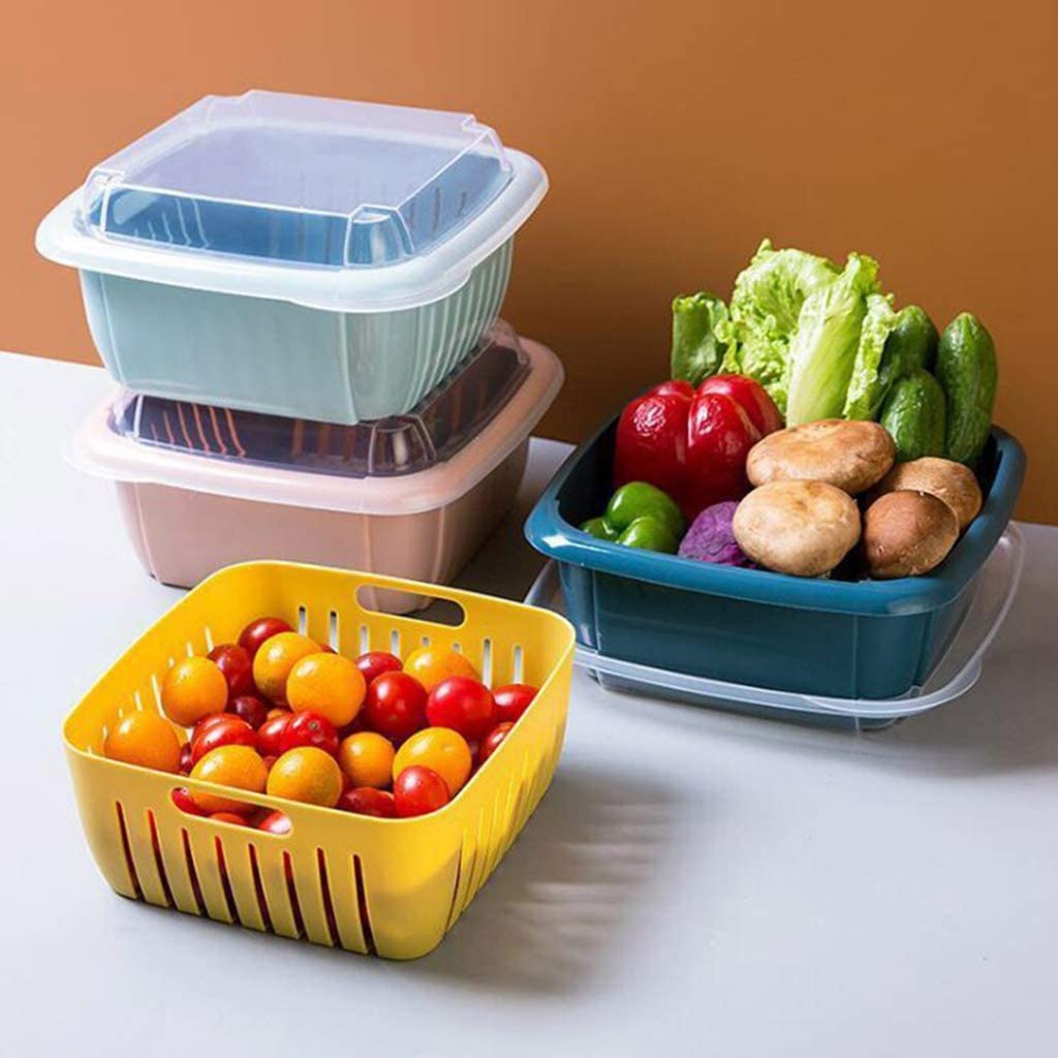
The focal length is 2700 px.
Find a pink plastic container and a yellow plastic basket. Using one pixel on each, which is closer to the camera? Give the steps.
Pink plastic container: at (328, 477), depth ≈ 136.9 cm
Yellow plastic basket: at (321, 845), depth ≈ 113.9 cm
Comparison: 113.9 < 136.9
Answer: yellow plastic basket
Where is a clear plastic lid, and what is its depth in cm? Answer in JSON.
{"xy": [303, 201], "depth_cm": 141.6}
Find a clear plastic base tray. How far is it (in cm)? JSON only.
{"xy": [827, 708], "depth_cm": 130.5}
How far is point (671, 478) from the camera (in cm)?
138.5
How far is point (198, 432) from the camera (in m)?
1.396
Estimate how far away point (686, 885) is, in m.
1.221
